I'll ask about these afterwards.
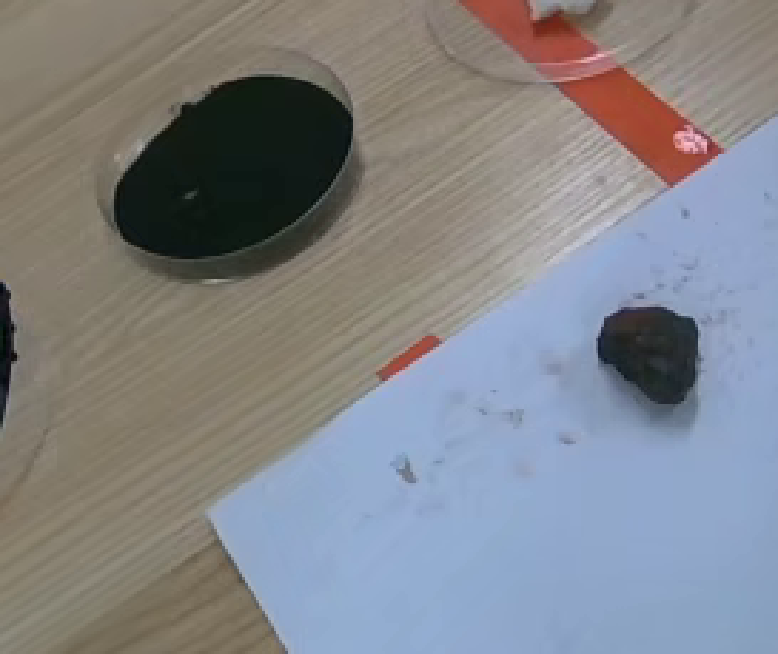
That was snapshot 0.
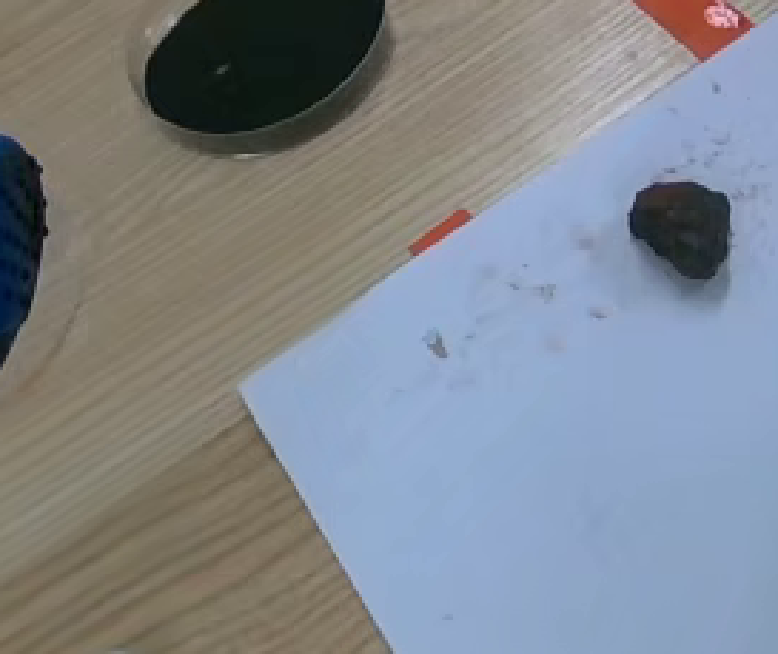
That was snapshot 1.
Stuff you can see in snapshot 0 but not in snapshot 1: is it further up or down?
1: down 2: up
2
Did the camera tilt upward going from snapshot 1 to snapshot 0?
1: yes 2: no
1
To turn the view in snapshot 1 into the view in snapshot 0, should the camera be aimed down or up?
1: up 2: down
1
